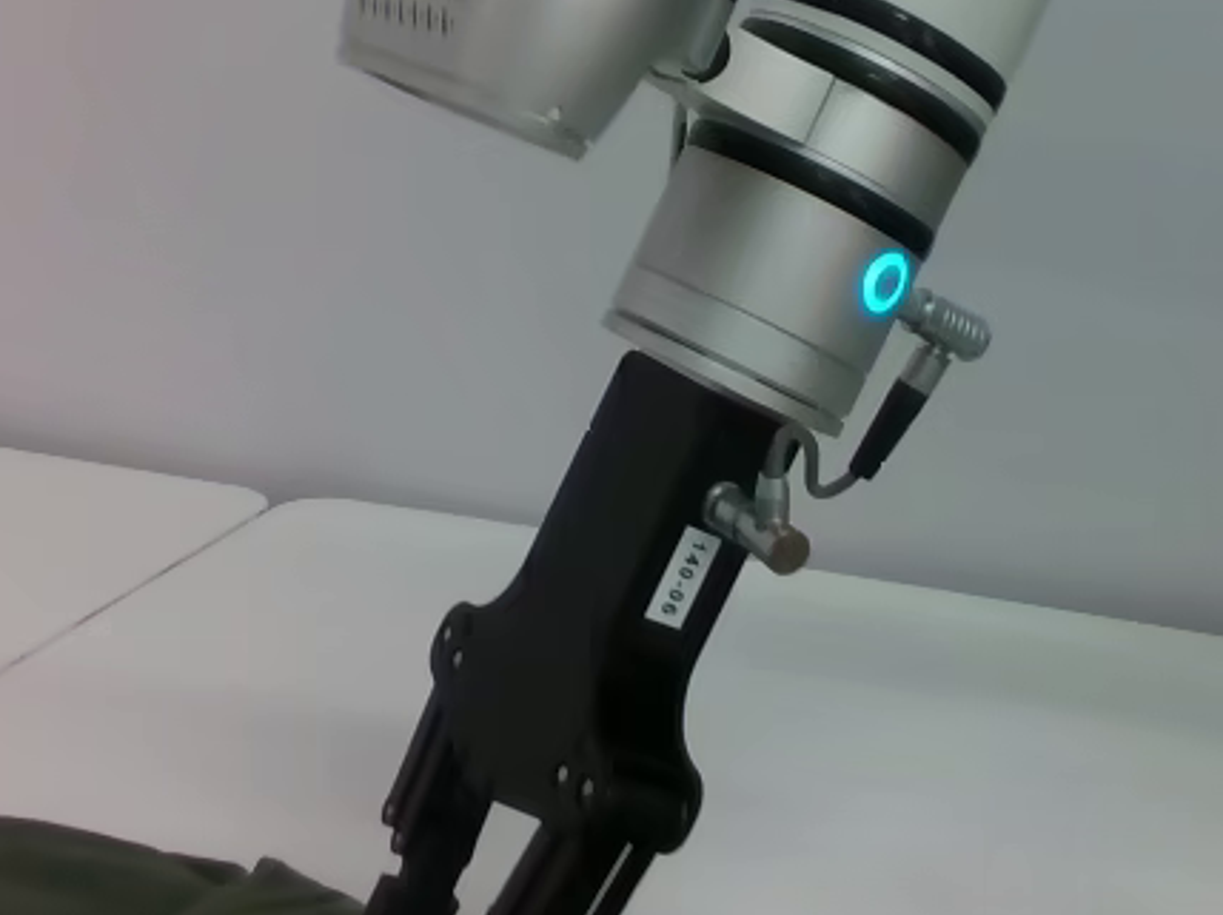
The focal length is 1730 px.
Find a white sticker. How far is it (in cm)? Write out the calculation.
Pixel: (688, 571)
Edge pixels: (661, 626), (706, 530)
Span in the image = √((706 - 661)² + (626 - 530)²) = 106 px
True span ≈ 2.2 cm
Depth = focal length × true span / span in the image = 1730 × 2.2 / 106 = 35.9 cm
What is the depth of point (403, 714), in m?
0.632
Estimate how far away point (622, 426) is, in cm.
36.5
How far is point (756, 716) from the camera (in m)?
0.654
